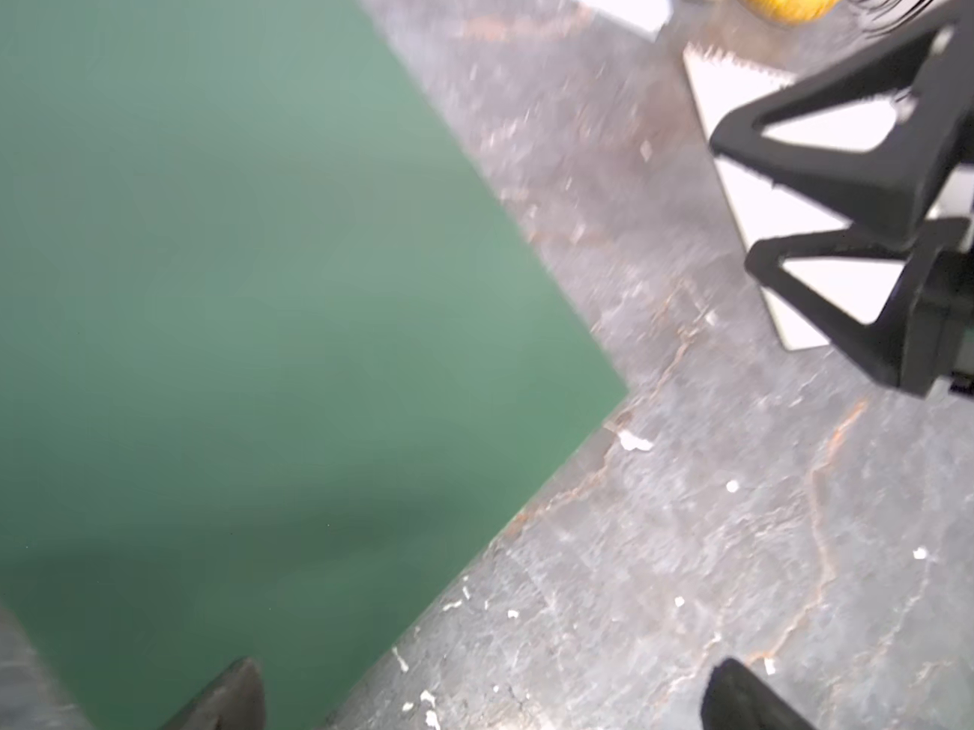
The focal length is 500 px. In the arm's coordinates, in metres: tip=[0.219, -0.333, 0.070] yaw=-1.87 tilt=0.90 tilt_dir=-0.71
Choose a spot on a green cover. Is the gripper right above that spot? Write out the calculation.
Green cover: pixel (165, 287)
Spot straight below the gripper: (393, 639)
Error right in the image ≈ -0.074 m
Error up in the image ≈ 0.092 m
Image right, in the arm's axes = (cos(yaw), sin(yaw)) = (cos(-1.87), sin(-1.87)) = (-0.295, -0.956)
Image up, in the arm's axes = (-sin(yaw), cos(yaw)) = (0.956, -0.295)
Move = error right * image right + error up * image up = -0.074 * (-0.295, -0.956) + 0.092 * (0.956, -0.295) = (0.110, 0.044) m
New position = tip + move = (0.219, -0.333) + (0.110, 0.044) = (0.329, -0.289) m
Length of the move = sqrt(0.110^2 + 0.044^2) = 0.118 m
Lined up (within 0.02 m)? 0.118 >= 0.02, so no
